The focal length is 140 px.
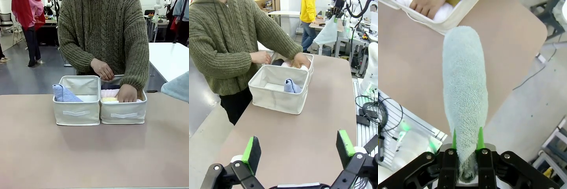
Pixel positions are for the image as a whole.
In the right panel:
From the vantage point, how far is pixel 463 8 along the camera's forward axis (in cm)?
36.1

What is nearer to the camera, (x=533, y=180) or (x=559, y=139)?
(x=533, y=180)

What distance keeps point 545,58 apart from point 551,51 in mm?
130

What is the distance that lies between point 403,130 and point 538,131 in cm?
157.2

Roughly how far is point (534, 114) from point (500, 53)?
4.306 feet

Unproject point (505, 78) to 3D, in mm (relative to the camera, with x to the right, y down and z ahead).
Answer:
(122, -60, 519)

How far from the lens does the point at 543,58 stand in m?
1.423

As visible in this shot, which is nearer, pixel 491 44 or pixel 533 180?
pixel 533 180

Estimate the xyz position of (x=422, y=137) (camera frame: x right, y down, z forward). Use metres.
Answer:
(-0.245, 0.211, 0.650)

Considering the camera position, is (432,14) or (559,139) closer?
(432,14)

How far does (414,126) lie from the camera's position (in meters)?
0.665

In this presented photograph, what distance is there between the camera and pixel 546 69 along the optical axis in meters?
1.486

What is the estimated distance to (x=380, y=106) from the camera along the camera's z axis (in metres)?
0.621

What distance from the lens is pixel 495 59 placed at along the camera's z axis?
19.72 inches

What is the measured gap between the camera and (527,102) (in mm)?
1541

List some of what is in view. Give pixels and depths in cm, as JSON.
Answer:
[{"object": "grey-teal cone-shaped towel", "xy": [465, 90], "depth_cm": 15.2}]

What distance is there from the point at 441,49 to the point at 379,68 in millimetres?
252

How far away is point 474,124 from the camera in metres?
0.135
